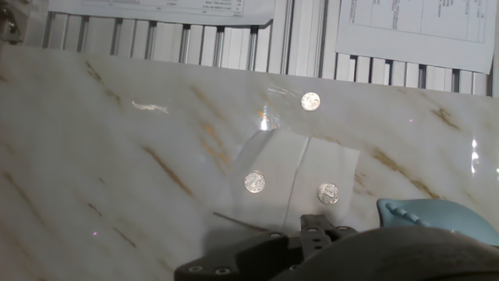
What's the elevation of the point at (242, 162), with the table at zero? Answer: 3.6 centimeters.
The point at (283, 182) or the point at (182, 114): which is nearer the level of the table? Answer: The point at (182, 114).
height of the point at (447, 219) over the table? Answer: 8.8 centimeters.
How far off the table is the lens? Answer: 45.3 centimeters.
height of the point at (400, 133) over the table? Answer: 0.0 centimeters.
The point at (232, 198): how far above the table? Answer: 4.3 centimeters.
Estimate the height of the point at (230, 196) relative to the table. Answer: 4.1 centimeters.
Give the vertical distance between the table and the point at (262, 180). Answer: 5.0 centimeters.
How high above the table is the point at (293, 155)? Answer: 5.2 centimeters.
